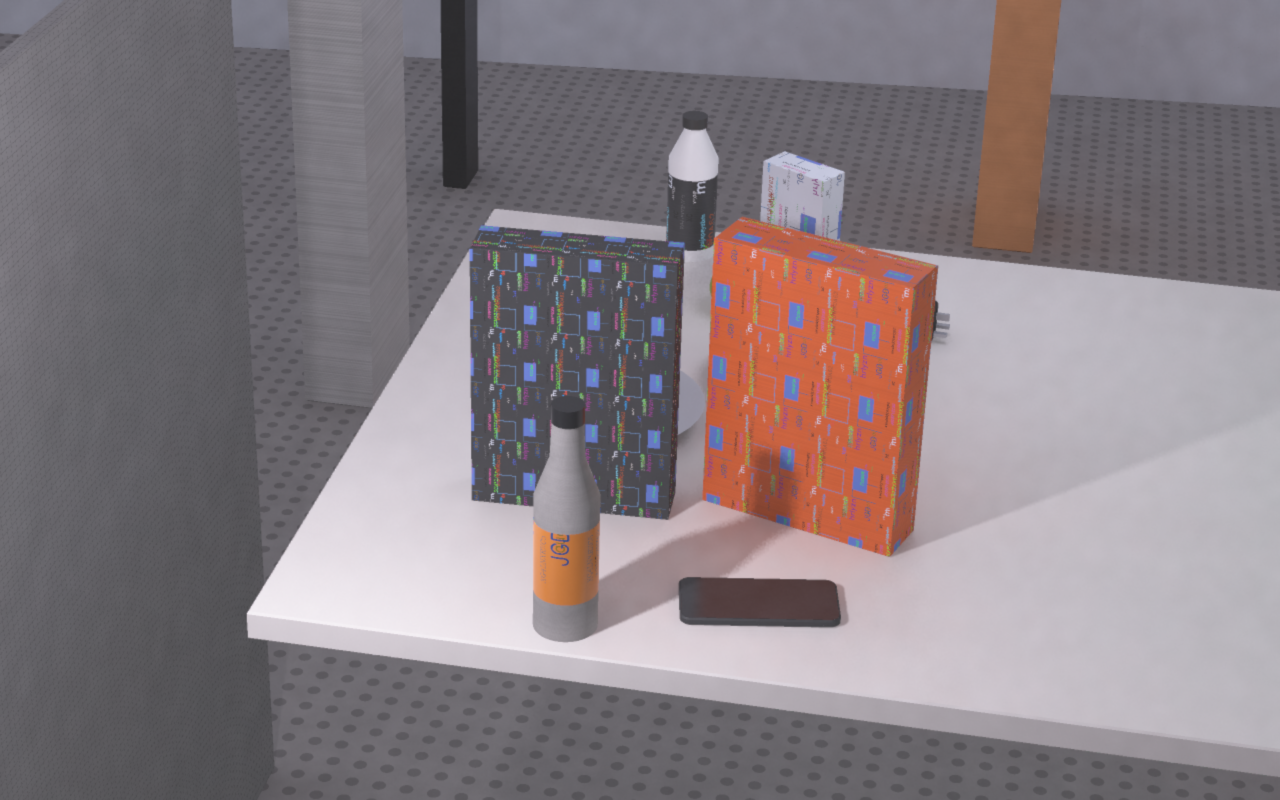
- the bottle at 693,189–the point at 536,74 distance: 3.2 m
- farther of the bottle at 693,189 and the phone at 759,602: the bottle
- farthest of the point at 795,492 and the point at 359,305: the point at 359,305
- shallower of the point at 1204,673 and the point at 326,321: the point at 1204,673
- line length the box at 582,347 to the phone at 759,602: 0.3 m
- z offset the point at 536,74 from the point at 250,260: 1.0 m
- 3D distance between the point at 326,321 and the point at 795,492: 2.2 m
